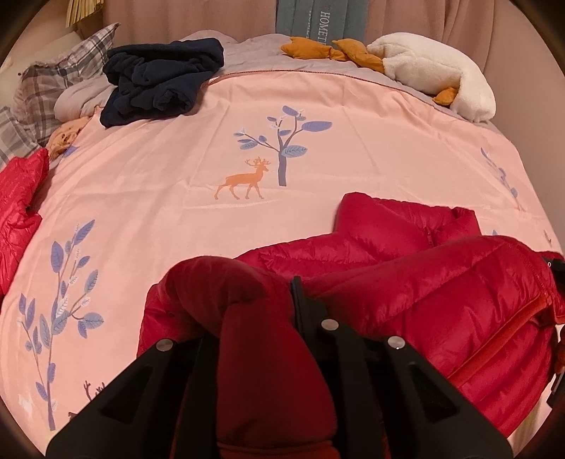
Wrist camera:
Query: Let me know the depth of the spot at (383, 162). Measure in millimetres. Answer in a sentence.
Result: The spot at (383, 162) sits 295 mm from the camera.
Query: Estimate depth: the spot at (238, 110). Measure in millimetres. Answer in a sentence.
Result: From the viewpoint of this photo, the spot at (238, 110) is 378 mm away.
Query: What's the depth to the spot at (156, 76)? Measure in millimetres. Answer in a sentence.
Result: In camera coordinates, the spot at (156, 76) has a depth of 300 mm.
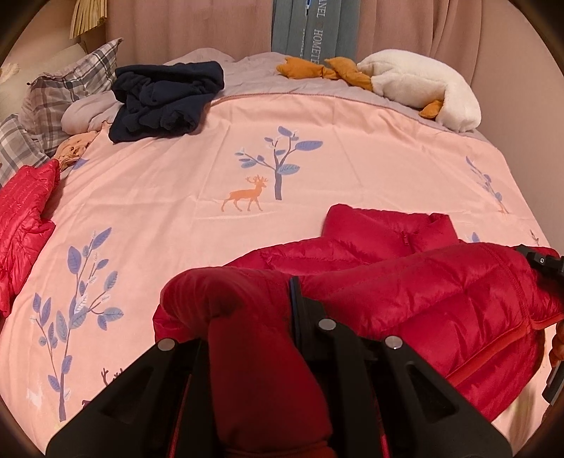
Query: Let me know the depth of the spot at (428, 142). Measure in millimetres. Answer in a sentence.
Result: The spot at (428, 142) sits 460 mm from the camera.
Query: Estimate depth: the spot at (252, 391). Measure in millimetres. Answer in a sentence.
Result: From the viewpoint of this photo, the spot at (252, 391) is 48 mm away.
Query: What's the depth to the spot at (226, 76)? Measure in millimetres. Answer in a sentence.
Result: In camera coordinates, the spot at (226, 76) has a depth of 601 mm.
